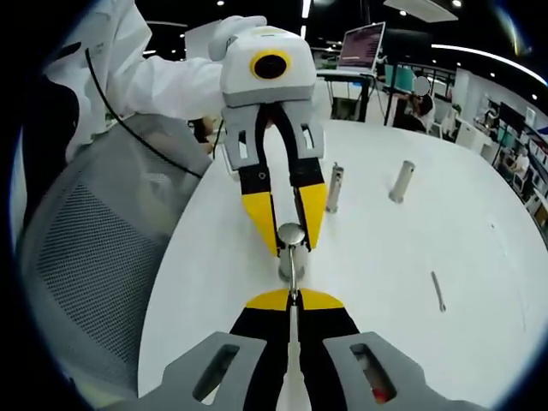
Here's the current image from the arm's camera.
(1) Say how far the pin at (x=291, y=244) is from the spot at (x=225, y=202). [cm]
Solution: approx 16.1 centimetres
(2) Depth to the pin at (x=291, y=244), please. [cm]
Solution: About 12.4 centimetres.
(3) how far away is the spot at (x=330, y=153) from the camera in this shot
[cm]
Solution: Close to 35.6 centimetres.
